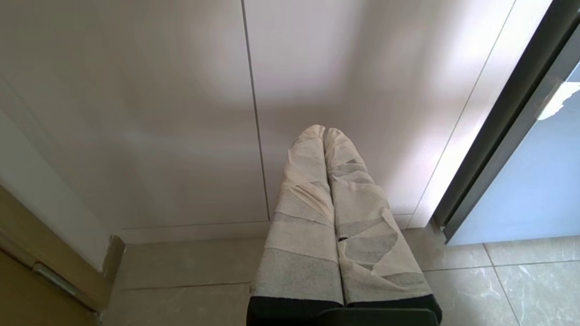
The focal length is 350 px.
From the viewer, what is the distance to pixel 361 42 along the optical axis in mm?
629

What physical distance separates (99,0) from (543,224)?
1286 millimetres

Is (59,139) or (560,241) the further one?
(560,241)

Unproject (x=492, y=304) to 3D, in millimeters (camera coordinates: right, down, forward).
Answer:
(614, 431, 1063)

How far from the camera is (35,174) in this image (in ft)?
2.50

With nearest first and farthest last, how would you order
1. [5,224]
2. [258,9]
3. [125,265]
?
[258,9] < [5,224] < [125,265]

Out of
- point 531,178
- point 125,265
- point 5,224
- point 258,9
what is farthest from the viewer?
point 125,265

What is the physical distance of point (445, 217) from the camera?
113.2 cm

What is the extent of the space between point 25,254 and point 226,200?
462 millimetres

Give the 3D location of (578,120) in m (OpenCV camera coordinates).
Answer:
(0.588, -0.088, 0.707)

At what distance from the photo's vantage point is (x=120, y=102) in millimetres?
694

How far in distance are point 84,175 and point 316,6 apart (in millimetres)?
684

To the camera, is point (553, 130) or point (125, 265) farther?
point (125, 265)

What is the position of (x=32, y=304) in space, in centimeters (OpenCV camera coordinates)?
(-55.1, 30.2, 75.4)

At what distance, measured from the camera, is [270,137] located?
808mm

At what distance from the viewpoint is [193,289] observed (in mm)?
1077

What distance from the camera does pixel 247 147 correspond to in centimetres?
82.9

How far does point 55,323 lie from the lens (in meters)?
0.82

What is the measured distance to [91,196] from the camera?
934mm

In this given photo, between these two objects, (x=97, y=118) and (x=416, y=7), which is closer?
(x=416, y=7)

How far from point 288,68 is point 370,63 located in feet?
0.51

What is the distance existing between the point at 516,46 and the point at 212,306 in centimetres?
100.1

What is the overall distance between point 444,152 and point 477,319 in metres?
0.54
